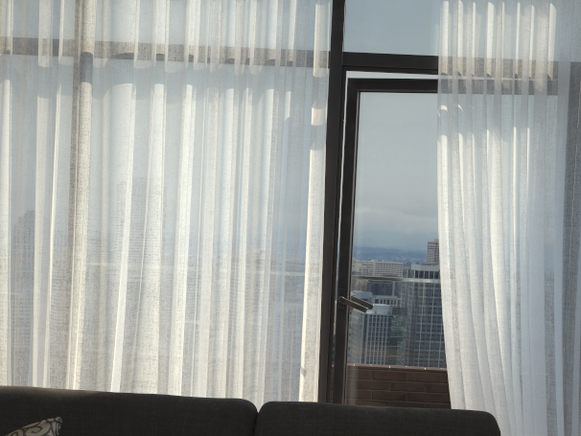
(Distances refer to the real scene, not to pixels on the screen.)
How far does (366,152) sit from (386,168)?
0.41 ft

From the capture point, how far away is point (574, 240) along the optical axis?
3614mm

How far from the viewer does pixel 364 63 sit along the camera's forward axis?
3.96 m

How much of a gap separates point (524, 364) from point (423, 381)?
26.4 inches

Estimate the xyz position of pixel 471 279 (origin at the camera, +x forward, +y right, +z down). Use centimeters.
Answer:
(358, 77, 26)

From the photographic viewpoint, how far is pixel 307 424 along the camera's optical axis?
218 centimetres

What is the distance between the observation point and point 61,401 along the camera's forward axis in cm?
227

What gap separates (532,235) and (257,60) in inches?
55.5

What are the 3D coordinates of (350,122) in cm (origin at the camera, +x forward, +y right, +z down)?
(416, 29, -46)

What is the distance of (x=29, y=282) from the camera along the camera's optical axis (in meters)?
3.92

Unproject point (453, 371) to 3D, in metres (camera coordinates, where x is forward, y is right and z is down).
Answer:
(3.46, 0.68, 0.63)

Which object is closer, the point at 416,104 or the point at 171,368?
the point at 171,368

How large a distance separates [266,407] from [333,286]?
5.76ft

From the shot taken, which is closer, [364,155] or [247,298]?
[247,298]

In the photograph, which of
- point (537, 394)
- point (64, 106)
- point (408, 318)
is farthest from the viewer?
point (408, 318)

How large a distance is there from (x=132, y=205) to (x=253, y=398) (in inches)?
40.4

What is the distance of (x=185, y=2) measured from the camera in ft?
12.4

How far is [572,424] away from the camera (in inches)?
141

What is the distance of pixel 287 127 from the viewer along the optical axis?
3.87 metres

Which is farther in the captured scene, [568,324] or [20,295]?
[20,295]

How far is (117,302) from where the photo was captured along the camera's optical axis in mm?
3901

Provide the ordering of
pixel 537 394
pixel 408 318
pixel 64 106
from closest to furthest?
1. pixel 537 394
2. pixel 64 106
3. pixel 408 318

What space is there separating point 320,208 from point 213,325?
0.72 metres
